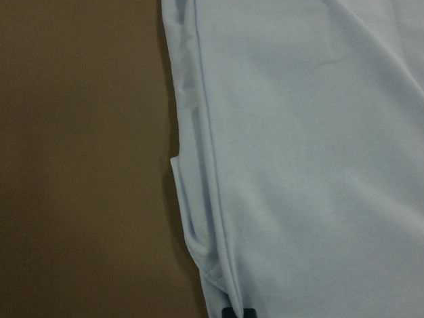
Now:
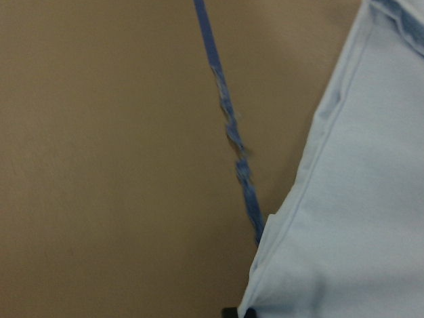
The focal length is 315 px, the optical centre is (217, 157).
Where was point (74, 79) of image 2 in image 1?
out of view
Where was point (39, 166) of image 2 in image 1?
out of view
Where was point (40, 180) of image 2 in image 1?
out of view
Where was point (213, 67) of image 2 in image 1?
out of view
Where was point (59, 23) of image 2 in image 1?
out of view
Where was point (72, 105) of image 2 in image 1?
out of view
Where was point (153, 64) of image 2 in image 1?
out of view
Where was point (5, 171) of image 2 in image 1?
out of view
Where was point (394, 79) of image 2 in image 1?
out of view
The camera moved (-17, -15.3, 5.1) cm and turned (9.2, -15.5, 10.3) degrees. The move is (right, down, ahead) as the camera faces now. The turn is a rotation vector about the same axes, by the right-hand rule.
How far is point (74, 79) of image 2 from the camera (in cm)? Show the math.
In image 1: out of view, so can't triangulate
Depth ≈ 31.1 cm
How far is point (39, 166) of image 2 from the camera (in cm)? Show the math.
In image 1: out of view, so can't triangulate
Depth ≈ 28.0 cm
